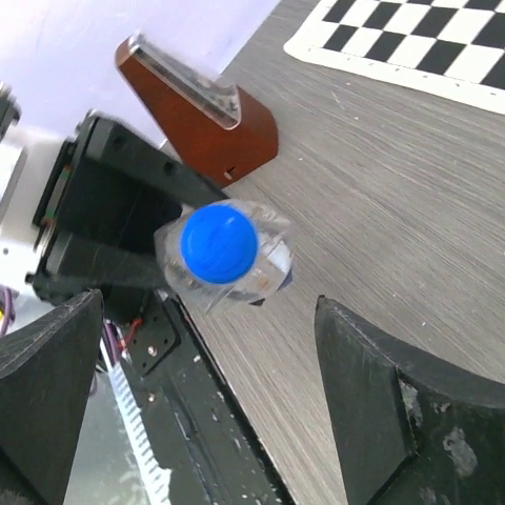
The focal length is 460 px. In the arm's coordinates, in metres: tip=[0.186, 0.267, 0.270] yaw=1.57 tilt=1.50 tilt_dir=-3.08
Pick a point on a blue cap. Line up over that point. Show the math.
Blue cap: pixel (220, 242)
Going straight down, the gripper lands at: (445, 440)
Offset right in the picture ≈ 0.003 m
Offset up in the picture ≈ 0.026 m
Picture right, in the arm's axes = (cos(yaw), sin(yaw)) = (cos(1.57), sin(1.57)) = (0.001, 1.000)
Picture up, in the arm's axes = (-sin(yaw), cos(yaw)) = (-1.000, 0.001)
Move = offset right × picture right + offset up × picture up = 0.003 × (0.001, 1.000) + 0.026 × (-1.000, 0.001) = (-0.026, 0.003) m
New position = tip + move = (0.186, 0.267) + (-0.026, 0.003) = (0.160, 0.270) m
Length of the move = √((-0.026)² + 0.003²) = 0.026 m
Already lined up (within 0.02 m)? 0.026 ≥ 0.02, so no
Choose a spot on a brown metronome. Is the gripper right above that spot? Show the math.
Brown metronome: pixel (217, 123)
Going straight down, the gripper lands at: (445, 440)
Offset right in the picture ≈ -0.127 m
Offset up in the picture ≈ 0.335 m
Picture right, in the arm's axes = (cos(yaw), sin(yaw)) = (cos(1.57), sin(1.57)) = (0.001, 1.000)
Picture up, in the arm's axes = (-sin(yaw), cos(yaw)) = (-1.000, 0.001)
Move = offset right × picture right + offset up × picture up = -0.127 × (0.001, 1.000) + 0.335 × (-1.000, 0.001) = (-0.335, -0.127) m
New position = tip + move = (0.186, 0.267) + (-0.335, -0.127) = (-0.149, 0.140) m
Length of the move = √((-0.335)² + (-0.127)²) = 0.358 m
Lined up (within 0.02 m)? 0.358 ≥ 0.02, so no
